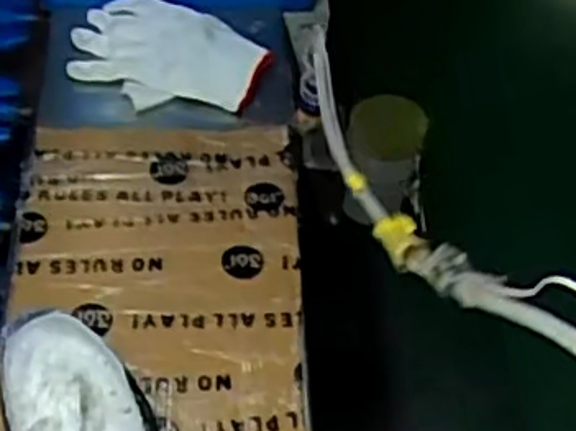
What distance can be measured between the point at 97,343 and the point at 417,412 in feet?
2.025

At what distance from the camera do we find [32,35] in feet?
3.258

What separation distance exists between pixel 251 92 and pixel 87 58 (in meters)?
0.174

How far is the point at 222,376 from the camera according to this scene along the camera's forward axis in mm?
726

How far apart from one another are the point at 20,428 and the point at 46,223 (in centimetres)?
20.8

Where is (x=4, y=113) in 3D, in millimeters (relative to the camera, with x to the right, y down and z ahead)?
(-287, -103, 947)

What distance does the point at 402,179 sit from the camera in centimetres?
100.6

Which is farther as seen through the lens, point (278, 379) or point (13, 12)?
point (13, 12)

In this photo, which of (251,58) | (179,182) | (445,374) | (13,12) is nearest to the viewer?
(179,182)

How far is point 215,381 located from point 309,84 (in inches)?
11.63

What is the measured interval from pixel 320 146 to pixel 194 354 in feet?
0.928

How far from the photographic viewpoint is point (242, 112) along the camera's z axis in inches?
35.69

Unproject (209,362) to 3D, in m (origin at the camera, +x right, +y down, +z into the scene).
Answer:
(-0.060, 0.113, 0.733)

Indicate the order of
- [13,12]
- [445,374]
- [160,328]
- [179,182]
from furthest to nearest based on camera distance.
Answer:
[445,374] > [13,12] > [179,182] > [160,328]

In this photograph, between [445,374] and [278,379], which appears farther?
[445,374]

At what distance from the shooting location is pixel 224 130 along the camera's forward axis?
892mm

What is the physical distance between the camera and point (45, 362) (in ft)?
2.217

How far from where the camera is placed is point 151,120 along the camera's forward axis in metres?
0.885

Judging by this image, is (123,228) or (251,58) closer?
(123,228)

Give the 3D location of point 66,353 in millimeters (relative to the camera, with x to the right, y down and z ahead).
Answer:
(-160, 100, 683)

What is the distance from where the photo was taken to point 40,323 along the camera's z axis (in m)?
0.673

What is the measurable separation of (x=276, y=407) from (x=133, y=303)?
0.143 meters

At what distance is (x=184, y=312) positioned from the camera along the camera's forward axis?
2.499 ft
